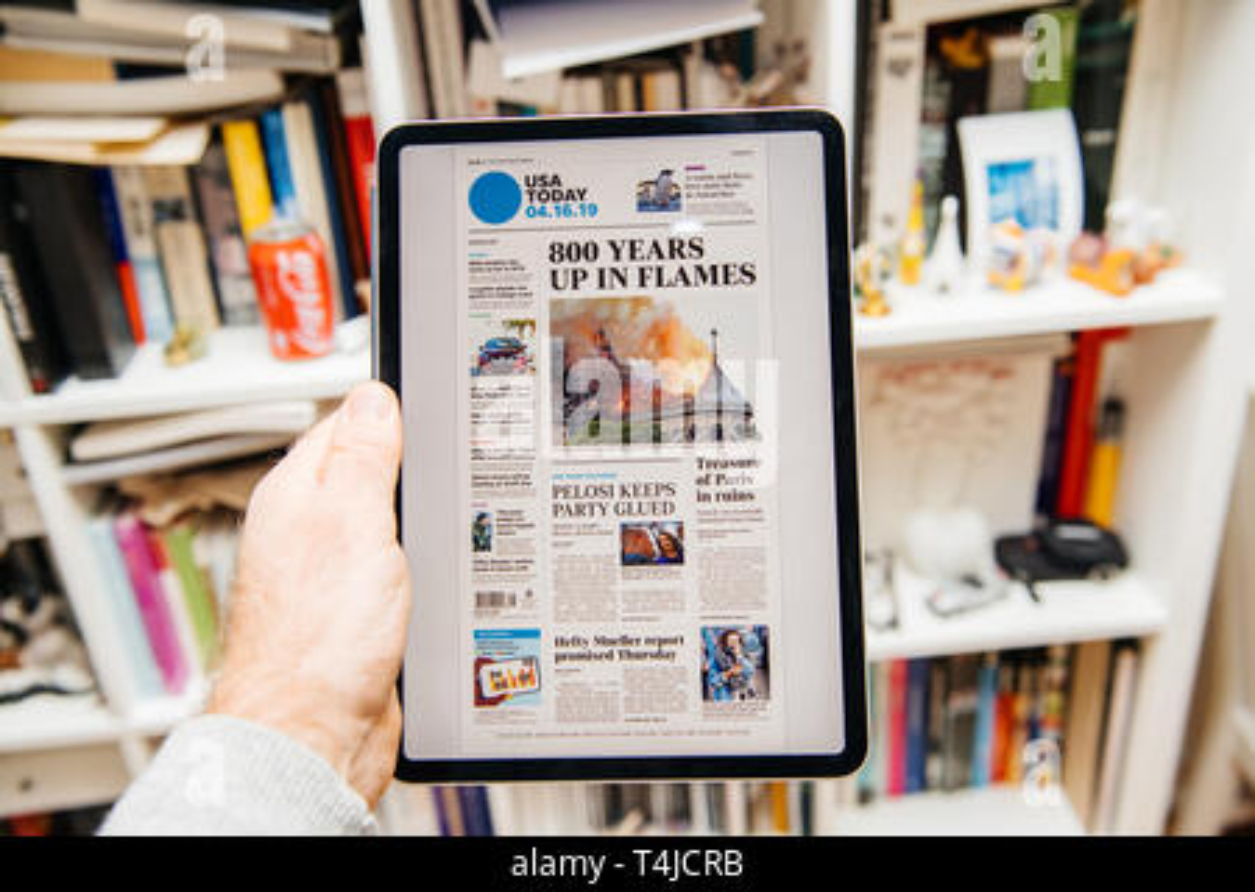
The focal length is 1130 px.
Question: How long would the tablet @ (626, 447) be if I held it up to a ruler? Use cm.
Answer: 25.9 centimeters.

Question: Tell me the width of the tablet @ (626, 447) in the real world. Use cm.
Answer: It measures about 17.7 centimeters.

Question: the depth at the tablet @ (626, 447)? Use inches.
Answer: About 17.4 inches from the camera.

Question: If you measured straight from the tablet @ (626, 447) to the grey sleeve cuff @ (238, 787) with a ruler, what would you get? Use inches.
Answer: Roughly 7.3 inches in a straight line.

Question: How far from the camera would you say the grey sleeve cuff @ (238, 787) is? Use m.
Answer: 0.384 meters from the camera.

